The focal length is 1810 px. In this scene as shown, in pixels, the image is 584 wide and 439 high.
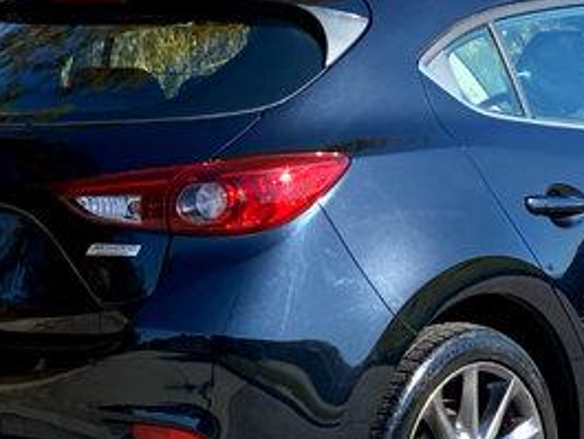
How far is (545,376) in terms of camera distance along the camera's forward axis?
4706 mm

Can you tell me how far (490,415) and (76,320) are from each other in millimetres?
1084

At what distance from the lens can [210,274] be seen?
158 inches

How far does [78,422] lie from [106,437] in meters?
0.08

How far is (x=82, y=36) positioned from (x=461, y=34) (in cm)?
99

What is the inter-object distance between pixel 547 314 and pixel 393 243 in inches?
22.6

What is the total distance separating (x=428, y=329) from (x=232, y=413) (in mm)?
587

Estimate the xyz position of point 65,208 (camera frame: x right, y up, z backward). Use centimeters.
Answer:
(-51, 2, -414)

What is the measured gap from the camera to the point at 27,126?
4.38 m

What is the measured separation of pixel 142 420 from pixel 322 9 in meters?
1.14

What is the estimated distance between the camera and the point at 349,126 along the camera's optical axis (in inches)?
169

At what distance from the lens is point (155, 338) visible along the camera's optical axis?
400 cm

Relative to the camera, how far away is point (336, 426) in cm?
411

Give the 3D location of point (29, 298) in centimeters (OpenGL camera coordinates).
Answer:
(-59, -18, -417)

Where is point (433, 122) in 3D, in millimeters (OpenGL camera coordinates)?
(349, 240, -4479)

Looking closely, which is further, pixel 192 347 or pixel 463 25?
pixel 463 25

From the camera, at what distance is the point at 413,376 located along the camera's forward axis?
13.9 feet

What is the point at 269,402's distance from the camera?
4.02 m

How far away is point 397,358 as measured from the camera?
166 inches
